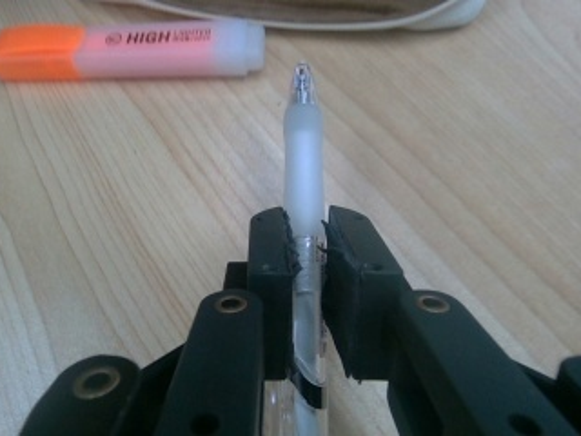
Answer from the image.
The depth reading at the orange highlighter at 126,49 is 16 cm.
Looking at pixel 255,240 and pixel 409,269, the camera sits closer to pixel 255,240.
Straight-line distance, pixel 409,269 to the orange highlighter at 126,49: 14 cm.
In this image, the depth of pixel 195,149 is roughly 16 cm.
